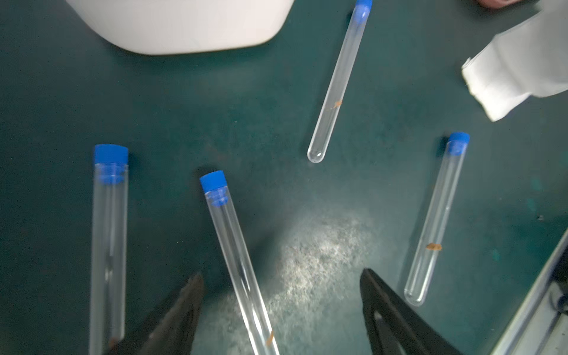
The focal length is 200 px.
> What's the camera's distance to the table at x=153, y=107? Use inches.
Roughly 5.4 inches.
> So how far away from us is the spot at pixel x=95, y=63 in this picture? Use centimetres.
Roughly 13.0 centimetres.
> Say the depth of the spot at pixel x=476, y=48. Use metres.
Roughly 0.243 metres.
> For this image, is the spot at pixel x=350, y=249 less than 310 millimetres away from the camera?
Yes.
